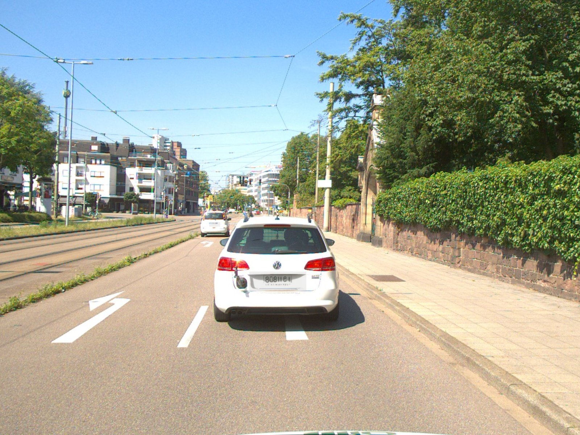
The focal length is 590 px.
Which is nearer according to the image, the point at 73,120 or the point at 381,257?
the point at 381,257

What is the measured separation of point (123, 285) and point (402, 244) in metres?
12.0

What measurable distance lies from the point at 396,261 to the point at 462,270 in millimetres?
3343

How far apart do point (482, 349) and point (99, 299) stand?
6.80 meters

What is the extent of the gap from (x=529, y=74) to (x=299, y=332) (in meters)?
16.0

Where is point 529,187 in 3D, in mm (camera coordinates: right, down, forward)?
(4438, -536, 10630)

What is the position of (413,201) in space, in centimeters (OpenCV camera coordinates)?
(399, -50, 1872)

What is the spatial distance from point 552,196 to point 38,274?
11.5 meters

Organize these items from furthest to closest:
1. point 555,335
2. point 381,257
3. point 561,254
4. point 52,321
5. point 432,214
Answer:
point 381,257
point 432,214
point 561,254
point 52,321
point 555,335

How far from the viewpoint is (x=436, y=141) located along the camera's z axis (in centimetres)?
2142

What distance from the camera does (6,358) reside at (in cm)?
617

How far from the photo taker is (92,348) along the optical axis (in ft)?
21.6

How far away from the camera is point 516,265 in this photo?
1202 cm

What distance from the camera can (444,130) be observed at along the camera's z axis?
2005cm

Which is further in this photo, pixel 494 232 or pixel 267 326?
pixel 494 232

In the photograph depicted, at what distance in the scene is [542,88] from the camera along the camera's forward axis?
19.9 m

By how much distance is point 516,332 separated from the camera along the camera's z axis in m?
6.95

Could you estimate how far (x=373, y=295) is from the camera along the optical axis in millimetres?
10847

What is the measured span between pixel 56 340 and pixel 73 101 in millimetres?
34362

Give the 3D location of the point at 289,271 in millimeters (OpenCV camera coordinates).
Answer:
(-4, 612, 6996)

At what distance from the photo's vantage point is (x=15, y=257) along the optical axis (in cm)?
1737

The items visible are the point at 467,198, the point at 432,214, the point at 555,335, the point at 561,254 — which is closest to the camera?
the point at 555,335

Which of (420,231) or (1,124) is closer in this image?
(420,231)
